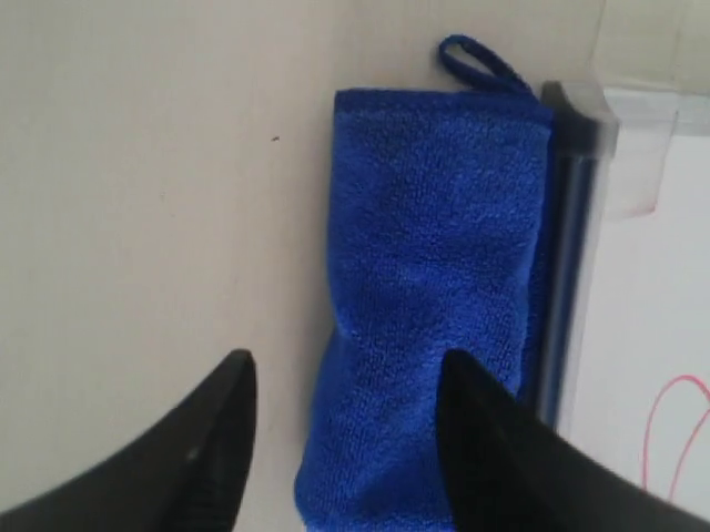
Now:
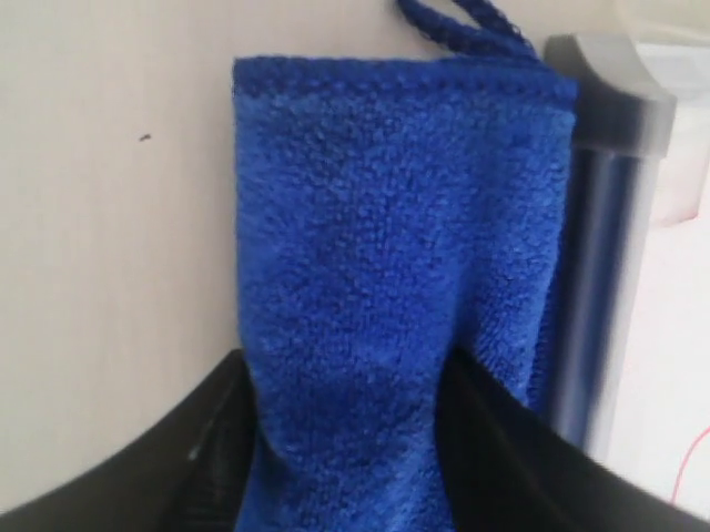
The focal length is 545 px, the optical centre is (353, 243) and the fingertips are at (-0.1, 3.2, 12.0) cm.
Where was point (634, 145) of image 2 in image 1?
[593, 151]
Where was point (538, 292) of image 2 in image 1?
[530, 242]
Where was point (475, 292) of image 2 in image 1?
[483, 239]
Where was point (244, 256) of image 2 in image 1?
[333, 209]
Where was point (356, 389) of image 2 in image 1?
[398, 298]
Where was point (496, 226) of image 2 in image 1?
[496, 195]
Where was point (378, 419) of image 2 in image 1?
[411, 320]
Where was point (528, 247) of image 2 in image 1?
[519, 211]
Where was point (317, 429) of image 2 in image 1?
[372, 320]
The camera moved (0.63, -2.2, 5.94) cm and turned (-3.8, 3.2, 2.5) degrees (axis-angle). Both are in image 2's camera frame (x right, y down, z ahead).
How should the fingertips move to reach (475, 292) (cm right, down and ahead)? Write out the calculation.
In image 1: (483, 239)
Lens distortion: small
Corrected for the turn = (483, 239) rotated by (3.8, -3.2, -2.5) degrees = (450, 198)
Disparity in y = 198 − 292 = -94 px
Pixels from centre = 198 − 243 = -45 px
Depth = (focal length × move down − pixels from centre × move ahead) ÷ disparity = (545 × (-2.2) − (-45) × 5.94) ÷ (-94) = (-1199 − (-267.3)) ÷ (-94) = -931.7 ÷ (-94) = 9.9 cm
Right of the camera = (x − centre x) × depth ÷ focal length = (475 − 353) × 9.9 ÷ 545 = 2.2 cm
Down from the camera = (y − centre y) × depth ÷ focal length = (292 − 243) × 9.9 ÷ 545 = 0.9 cm
From the fingertips = (right, down, depth) − fingertips = (2.2, 0.9, 9.9) − (-0.1, 3.2, 12.0) = (2.3, -2.3, -2.1) cm
Between the fingers? no
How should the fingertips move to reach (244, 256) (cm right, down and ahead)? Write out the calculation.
In image 1: (333, 209)
Lens distortion: small
Corrected for the turn = (333, 209) rotated by (3.8, -3.2, -2.5) degrees = (300, 174)
Disparity in y = 174 − 256 = -82 px
Pixels from centre = 174 − 243 = -69 px
Depth = (focal length × move down − pixels from centre × move ahead) ÷ disparity = (545 × (-2.2) − (-69) × 5.94) ÷ (-82) = (-1199 − (-409.86)) ÷ (-82) = -789.14 ÷ (-82) = 9.6 cm
Right of the camera = (x − centre x) × depth ÷ focal length = (244 − 353) × 9.6 ÷ 545 = -1.9 cm
Down from the camera = (y − centre y) × depth ÷ focal length = (256 − 243) × 9.6 ÷ 545 = 0.2 cm
From the fingertips = (right, down, depth) − fingertips = (-1.9, 0.2, 9.6) − (-0.1, 3.2, 12.0) = (-1.8, -3.0, -2.4) cm
Between the fingers? no
